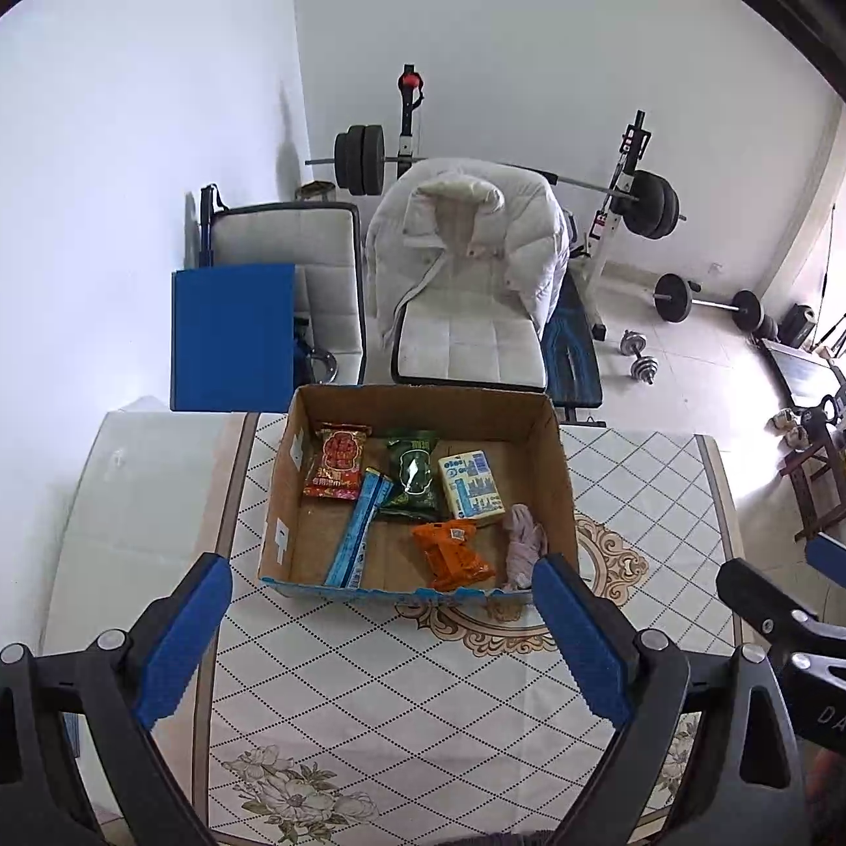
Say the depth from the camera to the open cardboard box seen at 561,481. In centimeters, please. 42.9 cm
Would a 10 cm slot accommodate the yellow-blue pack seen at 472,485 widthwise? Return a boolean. True
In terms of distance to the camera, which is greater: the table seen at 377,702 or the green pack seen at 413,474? The green pack
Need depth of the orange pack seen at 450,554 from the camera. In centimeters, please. 43.0 cm
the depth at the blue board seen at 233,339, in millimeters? 851 mm
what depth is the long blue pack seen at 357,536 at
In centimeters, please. 46.7 cm
